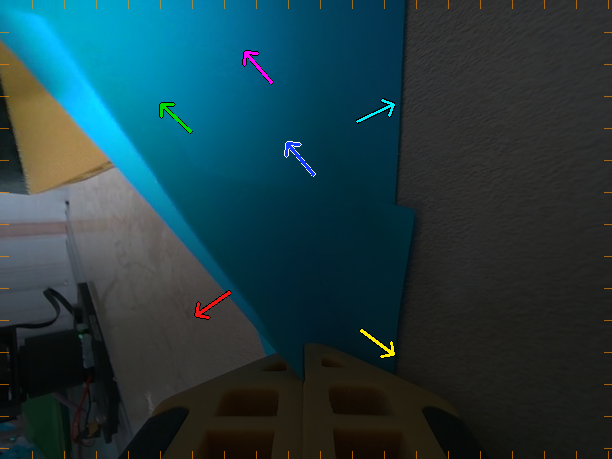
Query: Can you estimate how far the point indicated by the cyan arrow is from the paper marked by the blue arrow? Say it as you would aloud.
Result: one inch
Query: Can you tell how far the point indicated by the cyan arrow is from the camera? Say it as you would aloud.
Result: three inches
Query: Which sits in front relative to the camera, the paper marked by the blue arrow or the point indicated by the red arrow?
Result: the paper marked by the blue arrow
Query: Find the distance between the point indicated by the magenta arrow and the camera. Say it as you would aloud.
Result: three inches
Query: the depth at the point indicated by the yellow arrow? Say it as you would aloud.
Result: three inches
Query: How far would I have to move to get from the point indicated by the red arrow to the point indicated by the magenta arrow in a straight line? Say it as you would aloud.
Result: five inches
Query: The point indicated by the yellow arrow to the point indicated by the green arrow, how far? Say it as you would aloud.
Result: three inches
